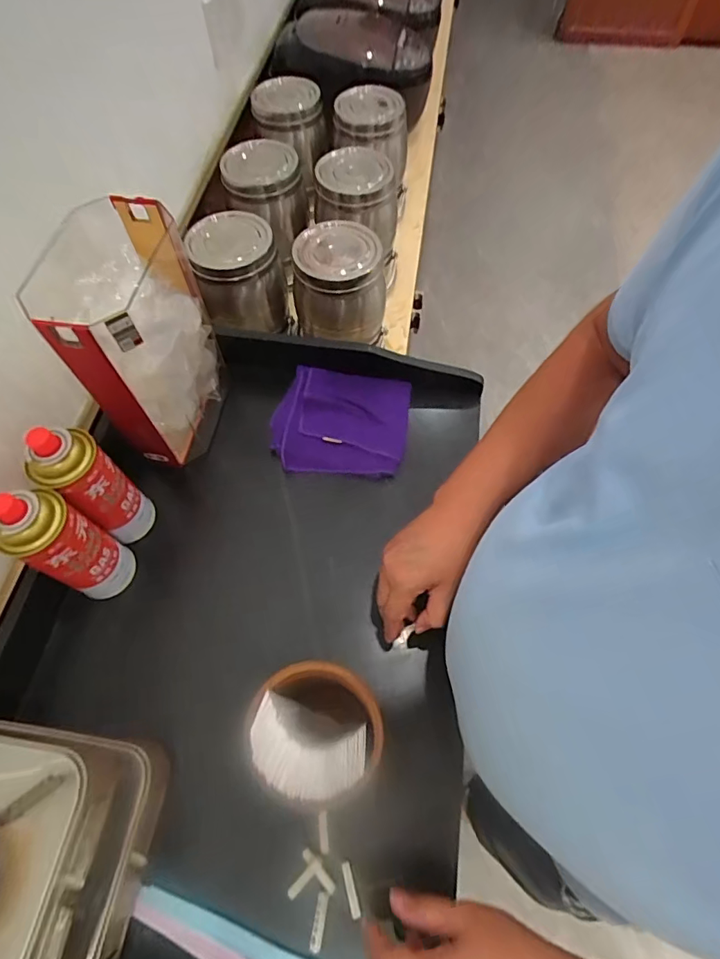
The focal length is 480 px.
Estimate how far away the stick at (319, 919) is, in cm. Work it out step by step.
Opposite edges: (324, 891), (314, 954)
Physical size ~ 5.7 cm
Size in pixels = sqrt((324 - 314)**2 + (954 - 891)**2) = 64 px
Distance = focal length * physical size / size in pixels = 480 * 5.7 / 64 = 42.8 cm
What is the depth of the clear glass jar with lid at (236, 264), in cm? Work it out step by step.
Opposite edges: (224, 211), (261, 333)
Physical size ~ 20.4 cm
Size in pixels = sqrt((261 - 224)**2 + (333 - 211)**2) = 127 px
Distance = focal length * physical size / size in pixels = 480 * 20.4 / 127 = 77.1 cm
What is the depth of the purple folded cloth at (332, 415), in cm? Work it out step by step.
Opposite edges: (270, 423), (408, 423)
Physical size ~ 18.7 cm
Size in pixels = 408 - 270 = 138 px
Distance = focal length * physical size / size in pixels = 480 * 18.7 / 138 = 65.0 cm
